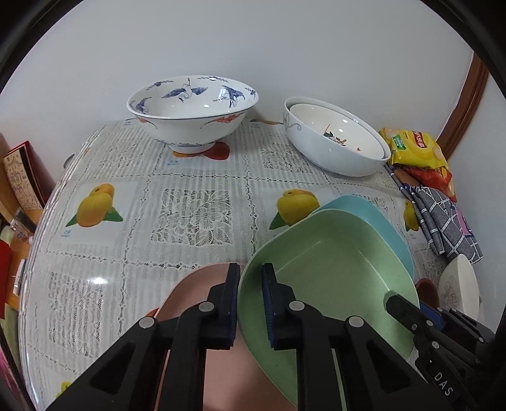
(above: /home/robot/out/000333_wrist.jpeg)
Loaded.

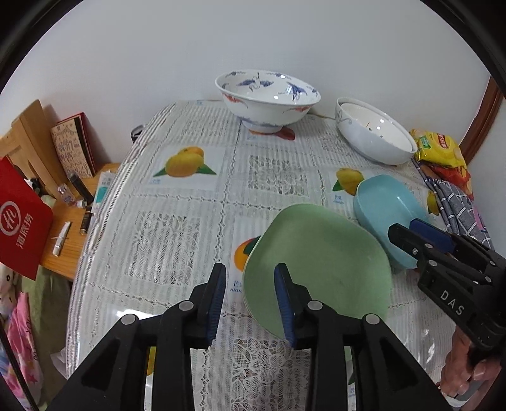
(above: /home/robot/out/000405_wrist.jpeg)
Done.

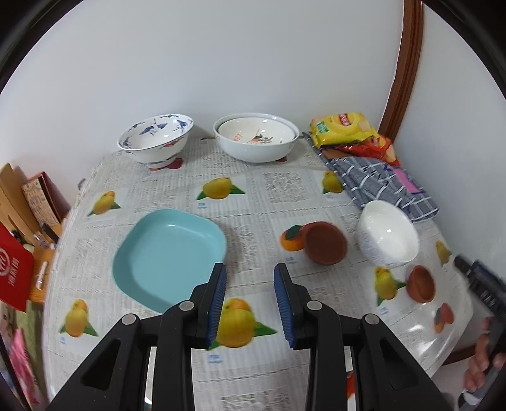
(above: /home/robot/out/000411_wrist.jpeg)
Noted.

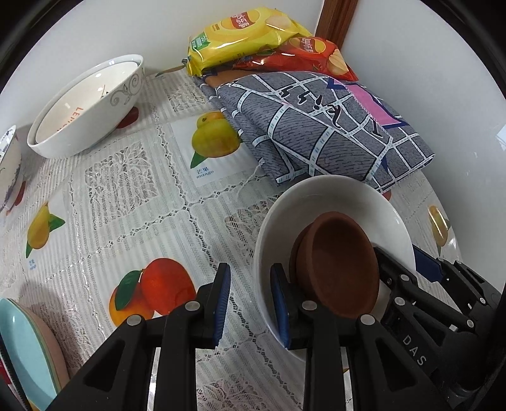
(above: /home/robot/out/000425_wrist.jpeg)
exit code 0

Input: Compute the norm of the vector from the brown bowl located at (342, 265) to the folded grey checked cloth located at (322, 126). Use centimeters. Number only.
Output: 10.3
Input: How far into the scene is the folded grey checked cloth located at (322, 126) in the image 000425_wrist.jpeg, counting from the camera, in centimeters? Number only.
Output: 12.7
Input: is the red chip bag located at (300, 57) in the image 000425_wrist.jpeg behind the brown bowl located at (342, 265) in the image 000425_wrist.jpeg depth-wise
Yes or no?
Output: Yes.
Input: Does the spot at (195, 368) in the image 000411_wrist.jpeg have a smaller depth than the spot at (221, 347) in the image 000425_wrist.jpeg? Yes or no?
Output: No.
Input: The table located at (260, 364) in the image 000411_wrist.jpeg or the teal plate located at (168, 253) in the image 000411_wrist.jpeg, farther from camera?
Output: teal plate
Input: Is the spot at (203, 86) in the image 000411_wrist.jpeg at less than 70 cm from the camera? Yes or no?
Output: Yes.
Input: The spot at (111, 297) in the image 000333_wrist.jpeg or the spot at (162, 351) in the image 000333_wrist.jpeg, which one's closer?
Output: spot at (162, 351) in the image 000333_wrist.jpeg
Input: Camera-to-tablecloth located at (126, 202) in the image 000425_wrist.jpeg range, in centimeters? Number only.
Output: 15.8
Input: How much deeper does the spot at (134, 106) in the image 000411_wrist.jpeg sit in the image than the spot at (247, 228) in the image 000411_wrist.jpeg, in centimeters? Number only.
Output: 7.5
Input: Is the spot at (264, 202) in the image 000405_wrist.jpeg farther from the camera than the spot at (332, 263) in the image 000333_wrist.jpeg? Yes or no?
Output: Yes.
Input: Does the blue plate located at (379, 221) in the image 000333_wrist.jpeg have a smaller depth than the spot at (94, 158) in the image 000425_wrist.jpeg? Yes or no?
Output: No.
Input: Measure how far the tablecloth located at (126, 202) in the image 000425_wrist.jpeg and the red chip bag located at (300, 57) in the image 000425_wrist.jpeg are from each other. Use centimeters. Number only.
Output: 31.3
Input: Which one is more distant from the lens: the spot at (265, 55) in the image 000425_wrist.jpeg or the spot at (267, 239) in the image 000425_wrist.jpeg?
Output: spot at (265, 55) in the image 000425_wrist.jpeg
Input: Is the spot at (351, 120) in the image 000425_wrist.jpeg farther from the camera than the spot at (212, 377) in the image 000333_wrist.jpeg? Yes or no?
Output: Yes.
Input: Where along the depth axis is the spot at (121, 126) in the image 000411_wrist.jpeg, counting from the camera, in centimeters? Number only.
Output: 40.9
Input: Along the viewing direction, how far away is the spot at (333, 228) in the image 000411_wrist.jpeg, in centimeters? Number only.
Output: 28.3
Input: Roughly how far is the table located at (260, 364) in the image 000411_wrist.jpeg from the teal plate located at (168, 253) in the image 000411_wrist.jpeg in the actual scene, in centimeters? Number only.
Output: 19.0
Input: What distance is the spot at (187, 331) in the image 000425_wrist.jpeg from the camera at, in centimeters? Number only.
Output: 6.2
